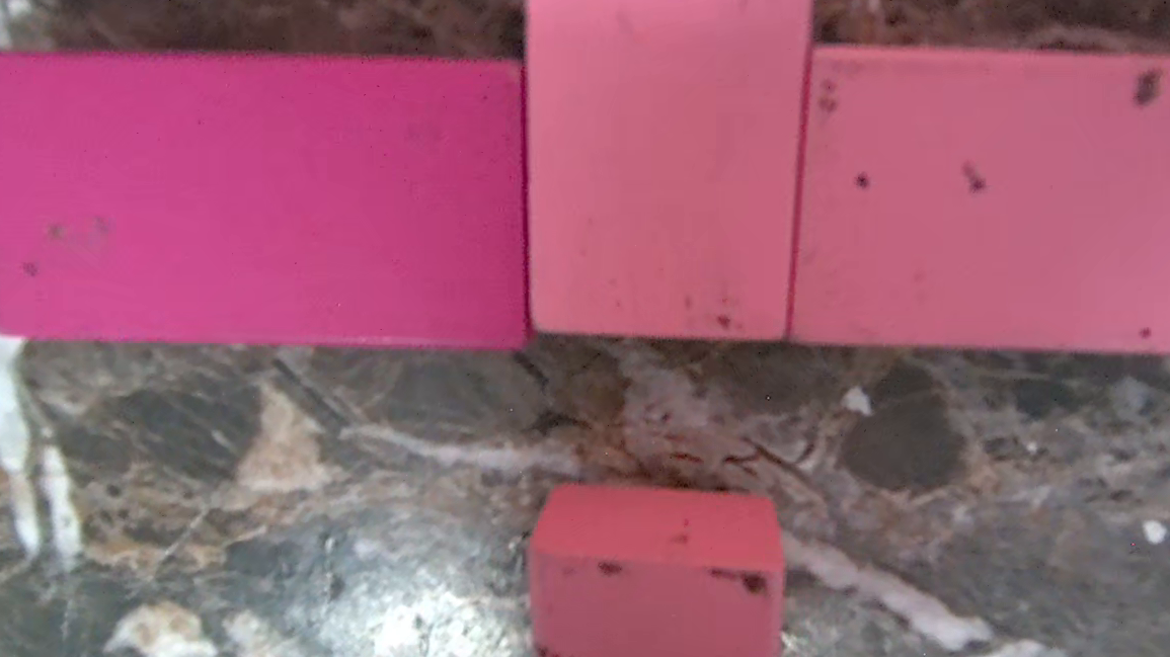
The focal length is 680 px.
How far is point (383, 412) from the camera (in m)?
0.093
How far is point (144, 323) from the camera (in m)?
0.077
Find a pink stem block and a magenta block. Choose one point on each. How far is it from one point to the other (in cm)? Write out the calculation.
Pink stem block: at (673, 43), depth ≈ 6.9 cm
Magenta block: at (237, 201), depth ≈ 7.3 cm
Offset in the image plane ≈ 4.8 cm
Depth offset = 7.3 - 6.9 = 0.4 cm
Straight-line distance = sqrt(offset in the image plane^2 + depth offset^2) = sqrt(4.8^2 + 0.4^2) = 4.8 cm
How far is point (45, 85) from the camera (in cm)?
7.0
